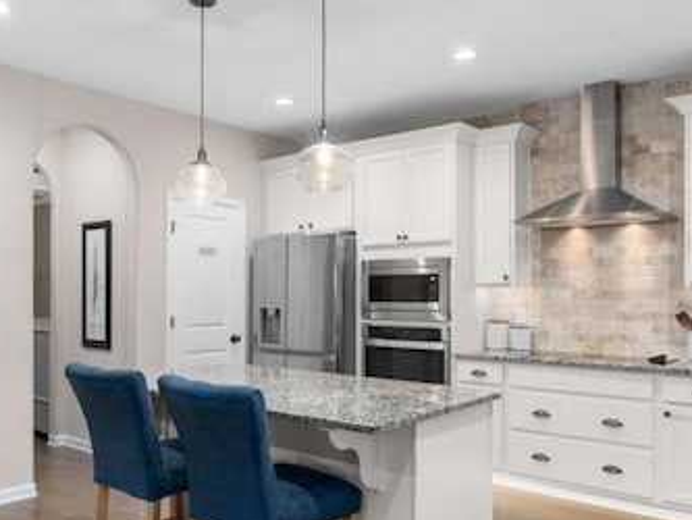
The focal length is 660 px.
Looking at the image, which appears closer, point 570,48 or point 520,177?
point 570,48

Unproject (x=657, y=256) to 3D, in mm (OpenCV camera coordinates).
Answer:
(1983, -7, 4333)

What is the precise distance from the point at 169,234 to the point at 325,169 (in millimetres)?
2327

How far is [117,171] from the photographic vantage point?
5063 mm

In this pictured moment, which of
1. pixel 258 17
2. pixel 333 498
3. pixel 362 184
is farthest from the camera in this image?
pixel 362 184

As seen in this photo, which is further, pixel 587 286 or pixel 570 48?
pixel 587 286

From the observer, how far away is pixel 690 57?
399 centimetres

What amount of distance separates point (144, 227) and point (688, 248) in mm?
3527

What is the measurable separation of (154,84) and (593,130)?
2.87 metres

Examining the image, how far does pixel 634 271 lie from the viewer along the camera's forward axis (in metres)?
4.41

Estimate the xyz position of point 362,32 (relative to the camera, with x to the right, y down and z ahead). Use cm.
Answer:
(8, -119, 358)

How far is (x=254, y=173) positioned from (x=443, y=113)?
1.61 meters

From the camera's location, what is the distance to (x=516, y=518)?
3688 mm

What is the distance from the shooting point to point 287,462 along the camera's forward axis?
2.56 meters

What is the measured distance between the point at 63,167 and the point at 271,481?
173 inches

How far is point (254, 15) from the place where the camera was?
11.0 feet

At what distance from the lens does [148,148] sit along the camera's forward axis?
186 inches

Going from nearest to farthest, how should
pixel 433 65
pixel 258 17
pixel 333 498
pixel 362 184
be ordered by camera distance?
pixel 333 498
pixel 258 17
pixel 433 65
pixel 362 184

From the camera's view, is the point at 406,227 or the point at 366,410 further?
the point at 406,227

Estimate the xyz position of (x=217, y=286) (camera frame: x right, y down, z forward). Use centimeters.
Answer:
(-103, 21, 516)

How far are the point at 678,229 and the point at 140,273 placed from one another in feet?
11.7

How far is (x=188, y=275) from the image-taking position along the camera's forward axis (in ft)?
16.2

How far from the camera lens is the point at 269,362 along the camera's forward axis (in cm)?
517
